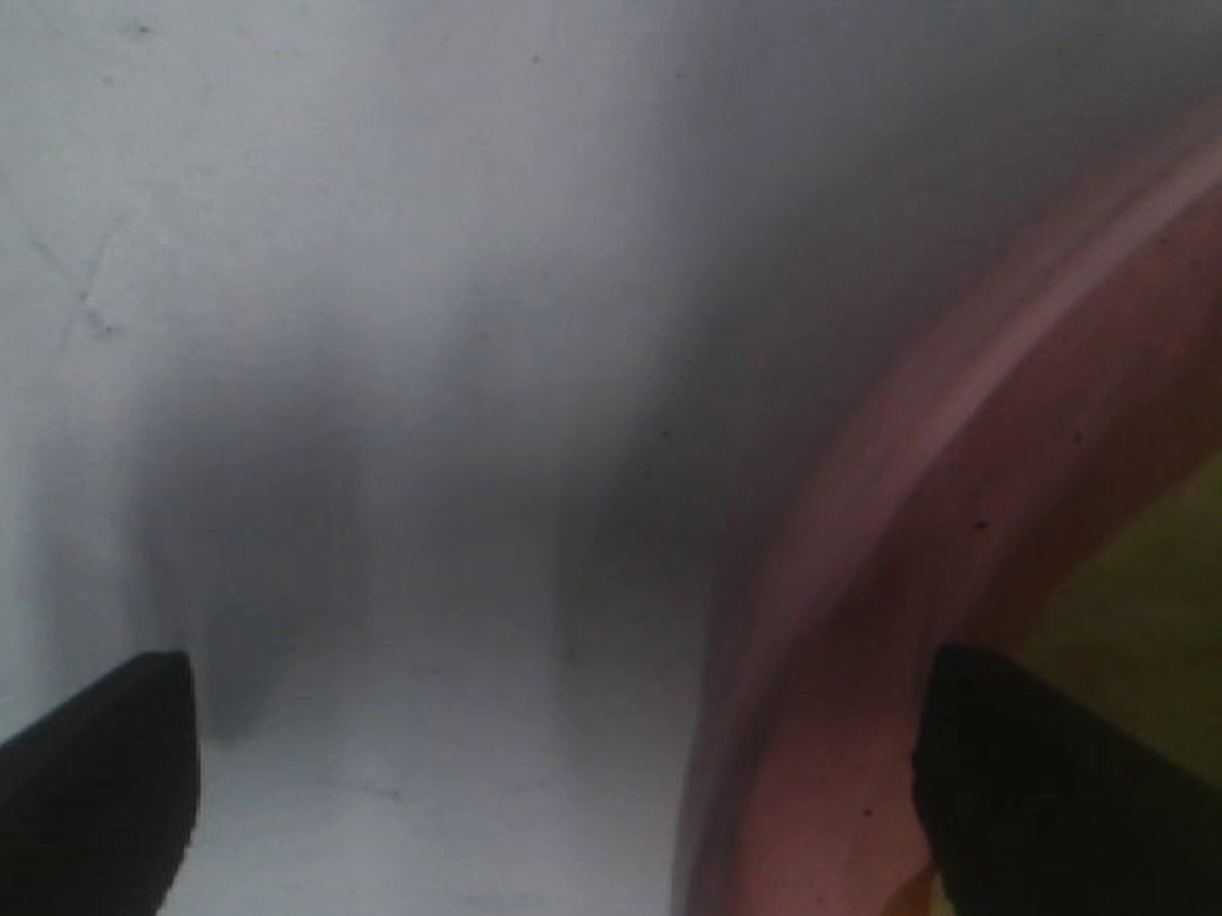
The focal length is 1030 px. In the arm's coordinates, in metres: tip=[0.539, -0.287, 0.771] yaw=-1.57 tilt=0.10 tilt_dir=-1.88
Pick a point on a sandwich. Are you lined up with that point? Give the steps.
Sandwich: pixel (1150, 623)
Where the gripper would land: (549, 658)
Error right in the picture ≈ 0.067 m
Error up in the picture ≈ 0.012 m
Picture right, in the arm's axes = (cos(yaw), sin(yaw)) = (cos(-1.57), sin(-1.57)) = (0.001, -1.000)
Picture up, in the arm's axes = (-sin(yaw), cos(yaw)) = (1.000, 0.001)
Move = error right * picture right + error up * picture up = 0.067 * (0.001, -1.000) + 0.012 * (1.000, 0.001) = (0.012, -0.067) m
Goal = tip + move = (0.539, -0.287) + (0.012, -0.067) = (0.551, -0.354) m
Distance to move = sqrt(0.012^2 + (-0.067)^2) = 0.068 m
Lined up (within 0.02 m)? 0.068 >= 0.02, so no
